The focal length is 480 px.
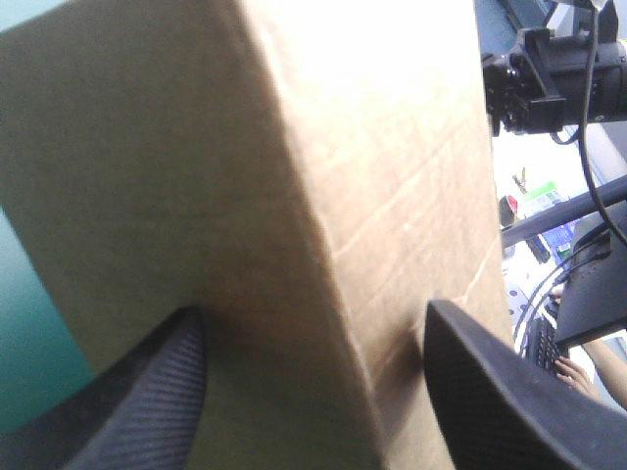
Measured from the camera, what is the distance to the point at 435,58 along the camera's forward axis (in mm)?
144

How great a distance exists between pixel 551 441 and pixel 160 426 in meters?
0.065

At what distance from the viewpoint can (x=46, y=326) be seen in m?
0.351

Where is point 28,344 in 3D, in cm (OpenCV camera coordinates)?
(-19.4, 9.2, 33.8)

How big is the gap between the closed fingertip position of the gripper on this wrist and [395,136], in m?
0.054

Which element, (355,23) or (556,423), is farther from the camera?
(355,23)

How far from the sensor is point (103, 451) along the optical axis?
0.216ft

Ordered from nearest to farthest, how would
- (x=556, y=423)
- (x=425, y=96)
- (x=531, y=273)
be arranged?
(x=556, y=423), (x=425, y=96), (x=531, y=273)

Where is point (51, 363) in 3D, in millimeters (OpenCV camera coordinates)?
(-180, 107, 341)

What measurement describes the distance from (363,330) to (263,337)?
0.024 m

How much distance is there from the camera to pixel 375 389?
4.24 inches

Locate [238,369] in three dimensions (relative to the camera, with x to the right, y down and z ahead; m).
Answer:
(-0.018, 0.040, 0.121)

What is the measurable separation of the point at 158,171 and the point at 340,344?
0.175ft

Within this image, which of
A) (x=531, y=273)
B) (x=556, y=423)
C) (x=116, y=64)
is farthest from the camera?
(x=531, y=273)

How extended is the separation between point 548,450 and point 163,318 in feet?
0.311

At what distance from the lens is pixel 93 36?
99 millimetres

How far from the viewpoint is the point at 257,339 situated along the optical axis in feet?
0.369

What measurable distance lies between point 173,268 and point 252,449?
58 millimetres

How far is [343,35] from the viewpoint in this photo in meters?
0.102

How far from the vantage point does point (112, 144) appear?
4.29 inches

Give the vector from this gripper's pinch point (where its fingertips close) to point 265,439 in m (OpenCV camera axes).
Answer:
(-0.013, 0.029, 0.010)

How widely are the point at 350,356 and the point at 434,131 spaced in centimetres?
7.3

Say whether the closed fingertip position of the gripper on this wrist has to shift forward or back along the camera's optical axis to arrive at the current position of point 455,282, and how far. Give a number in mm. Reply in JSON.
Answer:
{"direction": "forward", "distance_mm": 34}

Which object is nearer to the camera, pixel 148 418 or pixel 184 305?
pixel 148 418

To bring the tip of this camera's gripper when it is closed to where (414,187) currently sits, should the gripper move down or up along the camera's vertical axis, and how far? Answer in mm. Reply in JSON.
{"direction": "up", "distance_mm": 38}

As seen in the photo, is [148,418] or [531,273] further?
[531,273]

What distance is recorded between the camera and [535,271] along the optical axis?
1.142 m
